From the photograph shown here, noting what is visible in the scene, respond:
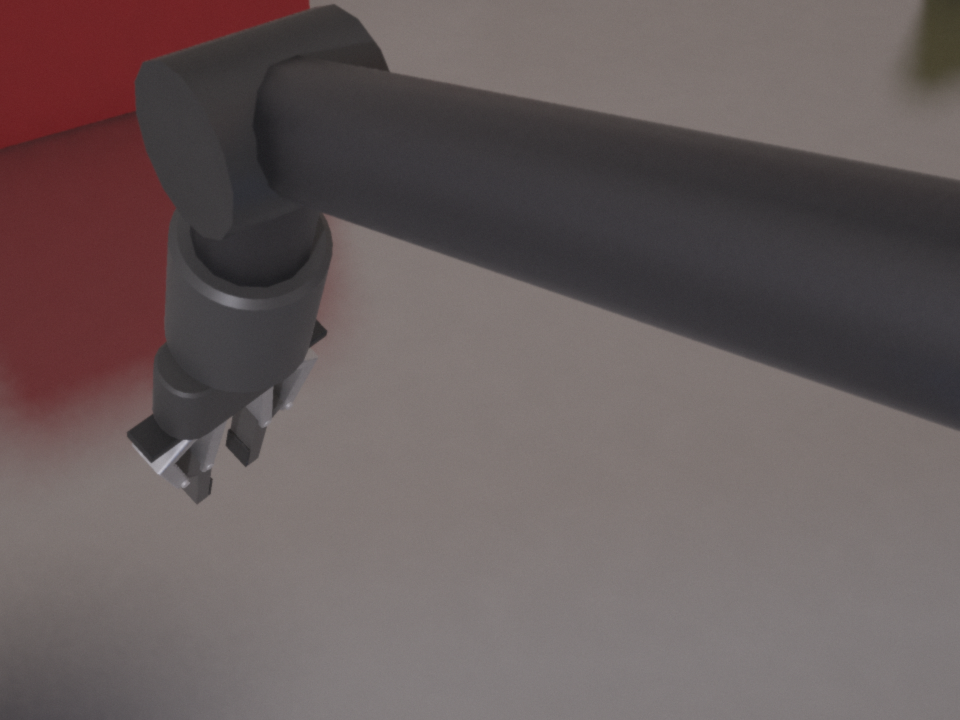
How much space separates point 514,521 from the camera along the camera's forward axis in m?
1.71

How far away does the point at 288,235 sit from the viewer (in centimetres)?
44.1

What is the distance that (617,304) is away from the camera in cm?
28.8

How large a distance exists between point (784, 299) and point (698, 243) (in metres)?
0.02

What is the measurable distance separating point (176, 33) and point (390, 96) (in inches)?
89.48

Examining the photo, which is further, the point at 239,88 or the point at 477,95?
the point at 239,88

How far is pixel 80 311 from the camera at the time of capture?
203.1 centimetres

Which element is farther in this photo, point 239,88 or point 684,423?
point 684,423

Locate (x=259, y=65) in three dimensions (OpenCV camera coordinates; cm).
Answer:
(-6.8, -9.1, 38.7)

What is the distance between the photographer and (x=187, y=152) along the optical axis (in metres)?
0.40

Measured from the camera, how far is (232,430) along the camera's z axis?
26.09 inches

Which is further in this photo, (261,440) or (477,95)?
(261,440)

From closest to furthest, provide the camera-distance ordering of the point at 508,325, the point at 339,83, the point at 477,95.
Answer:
1. the point at 477,95
2. the point at 339,83
3. the point at 508,325

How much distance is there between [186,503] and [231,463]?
0.304 ft

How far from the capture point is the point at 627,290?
0.917 ft

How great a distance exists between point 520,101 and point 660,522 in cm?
145.1

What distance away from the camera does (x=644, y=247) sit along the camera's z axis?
269mm

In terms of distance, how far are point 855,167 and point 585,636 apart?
4.527 ft

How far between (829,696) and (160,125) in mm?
1321

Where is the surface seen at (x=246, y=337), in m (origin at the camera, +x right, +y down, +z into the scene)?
(-0.090, -0.009, 0.482)

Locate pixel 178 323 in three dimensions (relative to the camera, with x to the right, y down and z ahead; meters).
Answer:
(-0.120, -0.014, 0.496)

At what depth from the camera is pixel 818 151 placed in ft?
8.10

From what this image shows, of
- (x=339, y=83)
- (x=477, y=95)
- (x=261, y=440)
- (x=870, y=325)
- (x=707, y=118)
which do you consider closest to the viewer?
(x=870, y=325)
